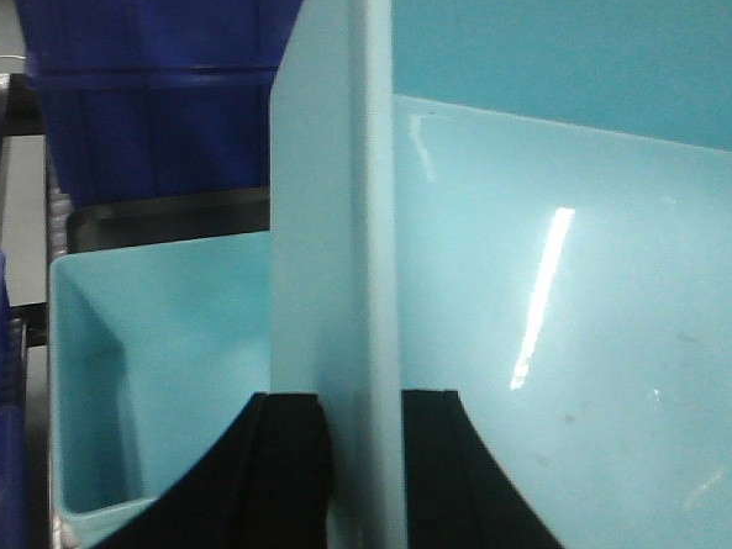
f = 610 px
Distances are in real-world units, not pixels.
Determine the distance from the point at (595, 205) to the point at (642, 381). Answer in a sentence.
It's about 6.9 cm.

What's the z-distance of the point at (85, 66) from the camera? Answer in a sentence.
It's about 61.4 cm away.

How far off is the point at (595, 205) from whoever took this picture? Answer in a sentence.
It's 24.4 cm away.

depth of the point at (146, 476)
Answer in a sentence.
The depth is 46.9 cm.

Can you estimate how far the point at (164, 178) is from the point at (85, 66)? Tell me briefly.
About 15.2 cm.

Please compute the straight-line distance between the point at (378, 378) and the point at (146, 476). Tell me briefly.
~43.2 cm

